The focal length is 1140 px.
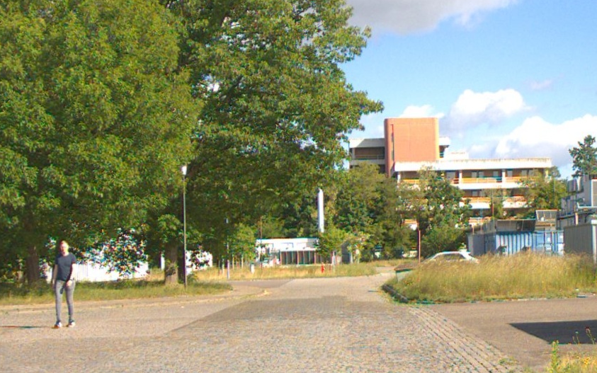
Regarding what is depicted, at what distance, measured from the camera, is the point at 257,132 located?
52.3 meters

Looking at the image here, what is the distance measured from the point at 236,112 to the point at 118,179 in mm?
13161

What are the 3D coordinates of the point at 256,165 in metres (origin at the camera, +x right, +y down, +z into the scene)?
(-2.08, -0.96, 57.77)

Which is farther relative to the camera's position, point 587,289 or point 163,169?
point 163,169

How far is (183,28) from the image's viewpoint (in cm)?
5054

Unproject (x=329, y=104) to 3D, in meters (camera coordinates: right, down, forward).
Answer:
(1.41, -3.45, 50.97)

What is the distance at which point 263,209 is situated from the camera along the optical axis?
188 ft

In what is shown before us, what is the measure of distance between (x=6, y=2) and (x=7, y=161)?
26.1 feet

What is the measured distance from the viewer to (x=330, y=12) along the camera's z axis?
52.7m

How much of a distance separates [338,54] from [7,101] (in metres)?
18.8

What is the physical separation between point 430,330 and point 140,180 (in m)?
20.2

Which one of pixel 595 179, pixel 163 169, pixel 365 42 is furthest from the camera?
pixel 595 179

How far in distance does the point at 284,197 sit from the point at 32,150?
64.3 feet

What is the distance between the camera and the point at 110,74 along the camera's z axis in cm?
3882

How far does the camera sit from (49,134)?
1514 inches

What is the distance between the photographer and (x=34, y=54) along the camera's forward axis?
38.2m

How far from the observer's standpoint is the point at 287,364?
625 inches

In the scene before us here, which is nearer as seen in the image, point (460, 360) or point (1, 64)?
point (460, 360)

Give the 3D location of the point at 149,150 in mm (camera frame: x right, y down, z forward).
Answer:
(-5270, -1213, 41629)

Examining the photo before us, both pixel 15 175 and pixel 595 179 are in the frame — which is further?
pixel 595 179

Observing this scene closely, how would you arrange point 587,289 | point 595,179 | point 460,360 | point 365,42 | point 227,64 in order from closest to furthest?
point 460,360, point 587,289, point 227,64, point 365,42, point 595,179

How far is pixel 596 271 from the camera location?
124ft

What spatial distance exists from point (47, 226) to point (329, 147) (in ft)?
53.1
